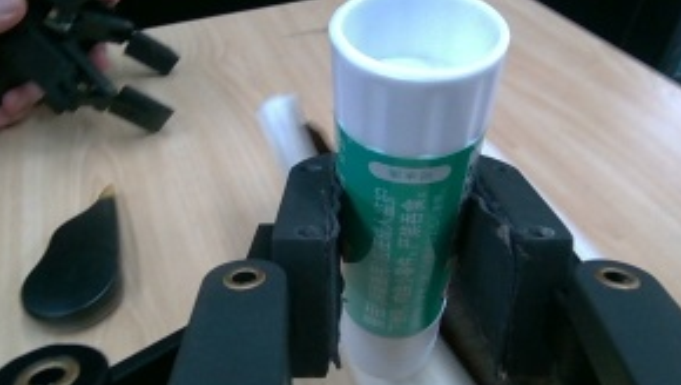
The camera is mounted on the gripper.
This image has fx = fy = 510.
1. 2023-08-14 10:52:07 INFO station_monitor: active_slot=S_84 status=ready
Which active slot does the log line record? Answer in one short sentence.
The log line records the active slot as S_84.
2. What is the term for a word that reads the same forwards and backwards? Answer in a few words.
A palindrome
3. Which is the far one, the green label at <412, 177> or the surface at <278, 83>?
the surface at <278, 83>
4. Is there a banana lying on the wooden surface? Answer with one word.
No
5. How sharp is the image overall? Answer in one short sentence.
The image is somewhat soft and blurry, especially in the background.
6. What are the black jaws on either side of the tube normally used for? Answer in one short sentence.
They are used for gripping and holding objects.
